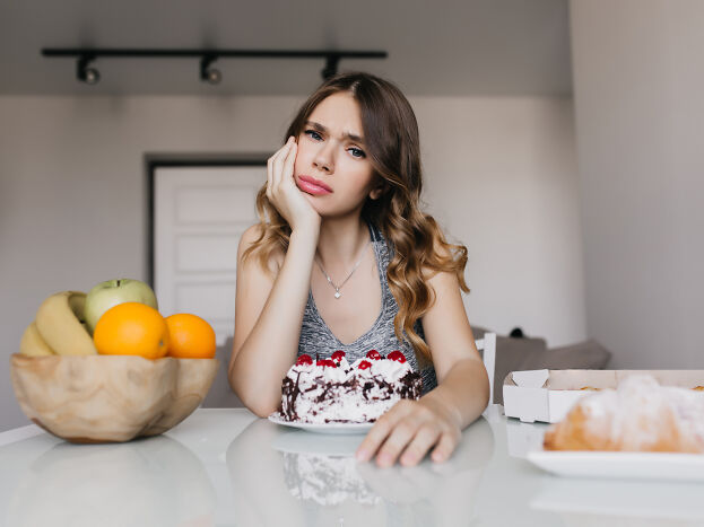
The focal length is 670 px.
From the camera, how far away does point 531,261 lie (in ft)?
17.2

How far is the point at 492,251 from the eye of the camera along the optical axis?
5.23 metres

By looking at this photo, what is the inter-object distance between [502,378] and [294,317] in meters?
1.81

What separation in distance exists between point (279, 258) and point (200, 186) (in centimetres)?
393

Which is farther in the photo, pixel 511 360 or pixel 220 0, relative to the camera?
pixel 220 0

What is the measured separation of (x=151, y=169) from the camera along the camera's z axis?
531 centimetres

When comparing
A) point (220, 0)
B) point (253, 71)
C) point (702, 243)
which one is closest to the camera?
point (702, 243)

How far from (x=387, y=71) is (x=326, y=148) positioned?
3517 millimetres

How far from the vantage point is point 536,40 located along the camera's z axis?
421 cm

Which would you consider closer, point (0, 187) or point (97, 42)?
point (97, 42)

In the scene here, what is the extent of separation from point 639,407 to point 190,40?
4099mm

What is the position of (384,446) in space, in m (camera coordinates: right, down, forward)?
(0.03, 0.18, 0.64)

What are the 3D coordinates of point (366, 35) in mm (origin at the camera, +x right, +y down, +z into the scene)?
(91, -1407, 4144)

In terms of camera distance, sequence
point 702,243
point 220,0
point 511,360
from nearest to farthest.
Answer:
point 702,243 < point 511,360 < point 220,0

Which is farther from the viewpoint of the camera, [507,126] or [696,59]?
[507,126]

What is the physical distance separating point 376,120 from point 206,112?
3.99 meters

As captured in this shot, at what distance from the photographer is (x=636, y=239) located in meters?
2.54

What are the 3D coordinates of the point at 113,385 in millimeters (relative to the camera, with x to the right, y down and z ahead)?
(-266, 136, 753)

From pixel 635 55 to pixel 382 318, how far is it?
165cm

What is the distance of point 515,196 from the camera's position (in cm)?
527

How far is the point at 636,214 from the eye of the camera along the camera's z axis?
2.53m

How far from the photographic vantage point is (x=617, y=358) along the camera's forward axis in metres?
2.77

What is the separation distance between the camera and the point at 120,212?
508 cm
